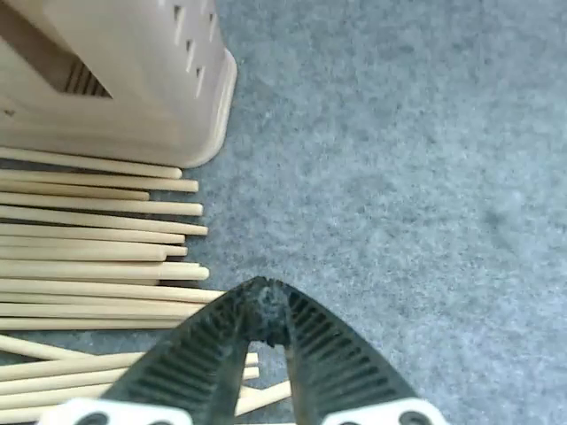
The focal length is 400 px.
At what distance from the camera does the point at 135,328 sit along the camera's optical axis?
173mm

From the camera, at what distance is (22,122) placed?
6.81 inches

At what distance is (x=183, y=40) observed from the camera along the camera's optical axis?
0.445ft

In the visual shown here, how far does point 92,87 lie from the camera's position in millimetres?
142

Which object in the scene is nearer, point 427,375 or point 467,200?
point 427,375

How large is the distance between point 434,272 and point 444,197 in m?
0.04

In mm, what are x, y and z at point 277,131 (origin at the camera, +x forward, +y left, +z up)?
(202, 8, 41)

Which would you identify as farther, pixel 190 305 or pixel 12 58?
pixel 190 305

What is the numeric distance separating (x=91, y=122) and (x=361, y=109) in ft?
0.41

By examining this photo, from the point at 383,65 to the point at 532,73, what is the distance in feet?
0.26

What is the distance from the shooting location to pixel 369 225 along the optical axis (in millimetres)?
188

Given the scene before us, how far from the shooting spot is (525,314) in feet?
0.58

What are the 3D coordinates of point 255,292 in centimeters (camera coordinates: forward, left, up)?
(11.4, 1.1, -2.3)

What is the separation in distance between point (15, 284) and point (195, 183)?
88 mm

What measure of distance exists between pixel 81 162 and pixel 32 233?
0.04m

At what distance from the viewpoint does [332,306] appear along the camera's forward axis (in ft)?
0.58

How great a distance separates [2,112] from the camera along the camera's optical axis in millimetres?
165

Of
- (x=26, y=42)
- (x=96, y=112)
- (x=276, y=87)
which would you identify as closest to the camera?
(x=26, y=42)

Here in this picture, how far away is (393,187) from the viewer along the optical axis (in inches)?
7.59

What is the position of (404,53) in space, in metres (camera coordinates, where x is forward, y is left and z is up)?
(0.214, -0.059, 0.085)

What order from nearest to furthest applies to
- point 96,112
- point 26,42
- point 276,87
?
point 26,42, point 96,112, point 276,87

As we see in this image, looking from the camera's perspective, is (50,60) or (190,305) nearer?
(50,60)

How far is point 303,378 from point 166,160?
136mm
